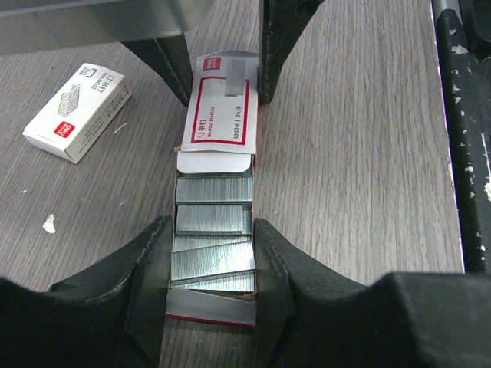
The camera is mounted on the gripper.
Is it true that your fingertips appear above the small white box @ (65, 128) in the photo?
no
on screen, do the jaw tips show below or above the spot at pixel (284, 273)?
above
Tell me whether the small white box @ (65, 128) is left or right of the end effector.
left
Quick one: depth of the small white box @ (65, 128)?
17cm
